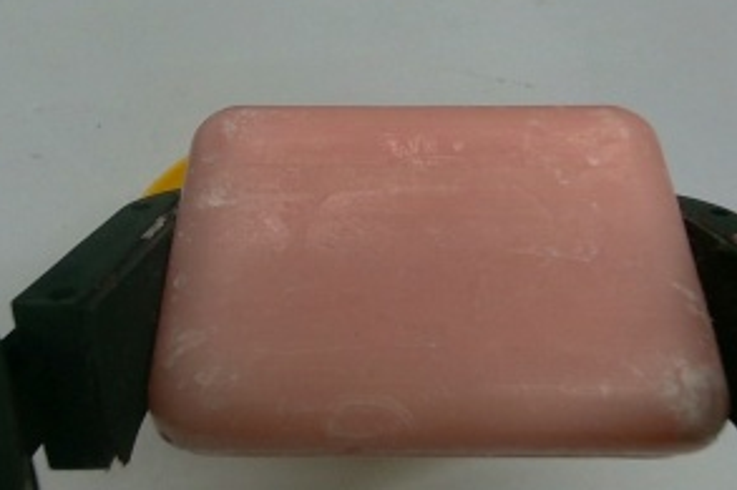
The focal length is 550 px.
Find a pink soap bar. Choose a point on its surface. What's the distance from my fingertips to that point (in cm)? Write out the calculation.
Where the fingertips would meet: pixel (411, 225), depth ≈ 11.4 cm
Pink soap bar: pixel (433, 292), depth ≈ 7.2 cm
Ahead = object depth - fingertip depth = 7.2 - 11.4 = -4.2 cm
Right of the fingertips ≈ 0.0 cm
Down from the fingertips ≈ 0.6 cm
Total distance = √(ahead² + right² + down²) = √((-4.2)² + 0.0² + 0.6²) = 4.2 cm
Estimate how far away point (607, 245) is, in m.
0.076
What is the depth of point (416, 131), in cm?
8.4
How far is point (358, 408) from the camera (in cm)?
6.6
